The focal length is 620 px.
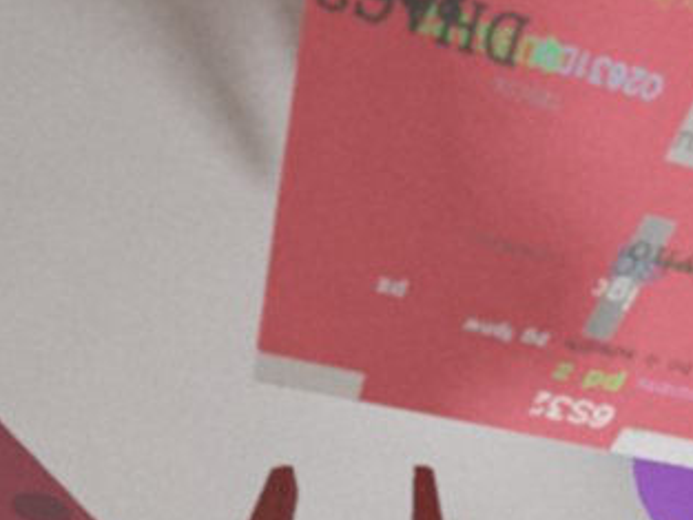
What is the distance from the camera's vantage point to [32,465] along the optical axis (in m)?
0.24

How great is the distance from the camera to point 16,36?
15.5 centimetres

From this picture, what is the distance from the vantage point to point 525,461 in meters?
0.21

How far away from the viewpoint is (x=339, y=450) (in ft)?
0.71

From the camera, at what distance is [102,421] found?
0.22 metres

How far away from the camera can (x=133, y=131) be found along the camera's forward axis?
0.535ft

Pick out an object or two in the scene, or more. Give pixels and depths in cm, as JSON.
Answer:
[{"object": "box", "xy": [652, 113], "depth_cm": 6.3}]

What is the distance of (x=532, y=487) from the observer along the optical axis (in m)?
0.22
